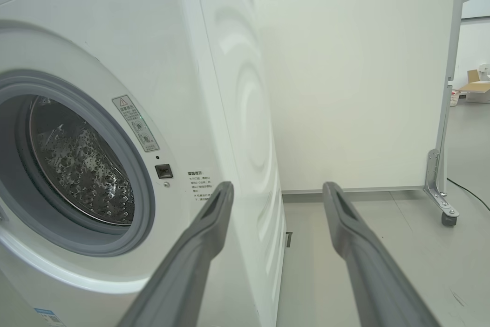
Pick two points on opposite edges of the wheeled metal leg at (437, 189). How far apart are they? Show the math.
True size: about 26.2 cm
Edges: (427, 158), (449, 225)
Apparent size = sqrt((449 - 427)^2 + (225 - 158)^2) = 71 px
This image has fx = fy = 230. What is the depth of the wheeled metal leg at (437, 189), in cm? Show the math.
Distance = focal length * true size / apparent size = 230 * 26.2 / 71 = 84.9 cm
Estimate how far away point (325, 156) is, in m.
0.920
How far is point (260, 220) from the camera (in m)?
0.476
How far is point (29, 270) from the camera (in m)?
0.464
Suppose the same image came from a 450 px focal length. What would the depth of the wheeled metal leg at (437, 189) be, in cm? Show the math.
Distance = focal length * true size / apparent size = 450 * 26.2 / 71 = 166.1 cm
